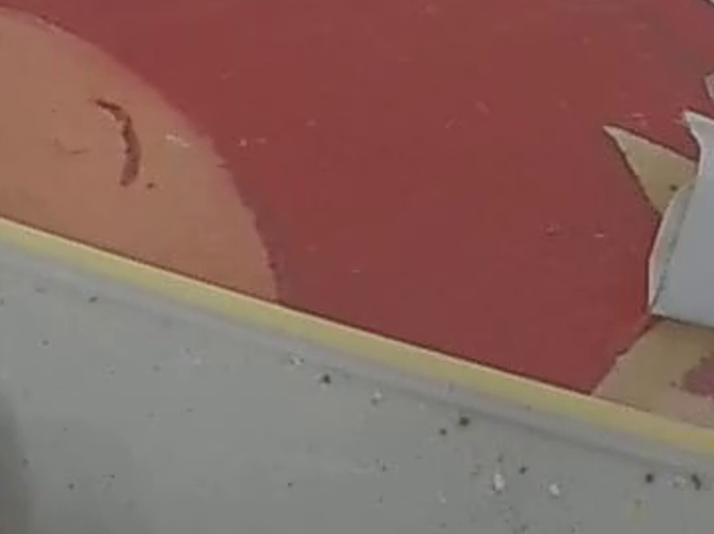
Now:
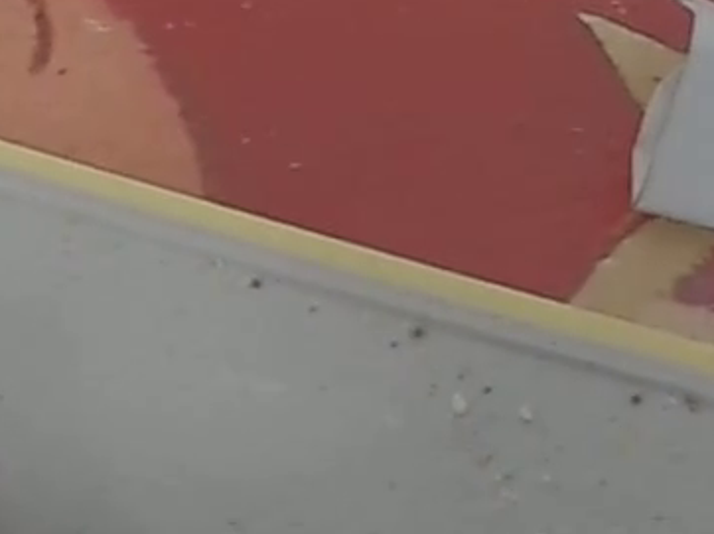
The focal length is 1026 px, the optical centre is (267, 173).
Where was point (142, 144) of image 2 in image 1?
[223, 253]
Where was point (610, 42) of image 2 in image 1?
[632, 153]
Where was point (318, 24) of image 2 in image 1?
[372, 141]
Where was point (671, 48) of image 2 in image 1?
[685, 159]
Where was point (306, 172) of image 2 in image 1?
[365, 278]
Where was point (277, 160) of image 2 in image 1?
[339, 267]
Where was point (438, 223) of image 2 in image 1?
[479, 324]
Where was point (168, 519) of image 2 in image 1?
out of view
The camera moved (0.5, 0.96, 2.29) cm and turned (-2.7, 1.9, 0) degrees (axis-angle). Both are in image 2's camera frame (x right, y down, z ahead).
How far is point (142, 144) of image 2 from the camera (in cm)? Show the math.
Match in image 1: (223, 253)
Lens distortion: small
Without the rotation = (223, 253) rotated by (2.7, -1.9, 0) degrees = (189, 205)
Parallax in y = 205 - 144 = 61 px
Pixels from centre = 205 - 173 = 32 px
Depth = (focal length * move down - pixels from centre * move ahead) / parallax = (1026 * 0.96 - 32 * 2.29) / 61 = (984.96 - 73.28) / 61 = 911.68 / 61 = 14.9 cm
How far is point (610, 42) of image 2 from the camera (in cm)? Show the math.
Match in image 1: (632, 153)
Lens distortion: too large to triangulate
Depth ~ 16.7 cm
